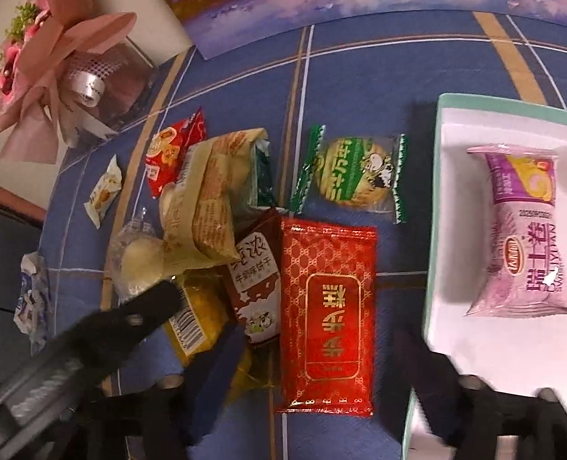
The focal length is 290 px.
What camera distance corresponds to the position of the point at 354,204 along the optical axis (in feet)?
0.56

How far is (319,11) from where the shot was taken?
259mm

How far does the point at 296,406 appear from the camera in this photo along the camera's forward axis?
136 mm

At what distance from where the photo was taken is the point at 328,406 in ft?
0.45

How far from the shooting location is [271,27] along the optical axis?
28.9 centimetres

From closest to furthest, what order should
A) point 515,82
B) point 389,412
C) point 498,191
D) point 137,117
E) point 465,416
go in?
point 465,416 < point 498,191 < point 389,412 < point 515,82 < point 137,117

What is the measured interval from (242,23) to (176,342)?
35.6 cm

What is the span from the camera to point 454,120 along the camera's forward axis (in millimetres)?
162

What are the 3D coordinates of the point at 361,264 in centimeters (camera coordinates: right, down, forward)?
(4.6, 2.0, 16.3)

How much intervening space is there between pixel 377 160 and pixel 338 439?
0.18 metres

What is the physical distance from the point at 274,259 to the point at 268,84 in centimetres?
19.3

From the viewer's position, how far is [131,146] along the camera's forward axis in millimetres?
355

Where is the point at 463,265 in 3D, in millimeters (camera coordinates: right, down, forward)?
(105, 20, 142)

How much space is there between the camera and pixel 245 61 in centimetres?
30.2

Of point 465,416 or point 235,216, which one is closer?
point 465,416

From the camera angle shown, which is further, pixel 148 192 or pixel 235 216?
pixel 148 192

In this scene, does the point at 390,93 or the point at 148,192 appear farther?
the point at 148,192

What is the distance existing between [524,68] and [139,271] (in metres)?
0.38

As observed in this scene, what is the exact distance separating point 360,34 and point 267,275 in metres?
0.26

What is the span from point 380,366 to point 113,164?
0.39 m

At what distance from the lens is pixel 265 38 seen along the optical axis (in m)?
0.30

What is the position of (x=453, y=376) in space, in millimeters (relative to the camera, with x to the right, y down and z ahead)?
(50, 44, 66)

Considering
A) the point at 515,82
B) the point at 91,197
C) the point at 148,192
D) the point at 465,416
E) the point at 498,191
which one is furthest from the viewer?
the point at 91,197
